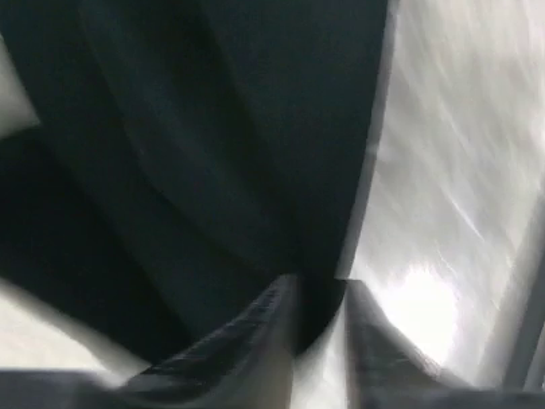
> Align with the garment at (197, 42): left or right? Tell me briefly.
Measured against the claw, the garment lies left.
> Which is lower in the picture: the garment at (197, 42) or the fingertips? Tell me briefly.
In the picture, the fingertips appear lower than the garment at (197, 42).
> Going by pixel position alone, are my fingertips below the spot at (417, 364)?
No.
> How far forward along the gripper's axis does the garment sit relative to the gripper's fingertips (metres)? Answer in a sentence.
Measured along the approach axis, the fingertips are short of the garment by 0.210m.
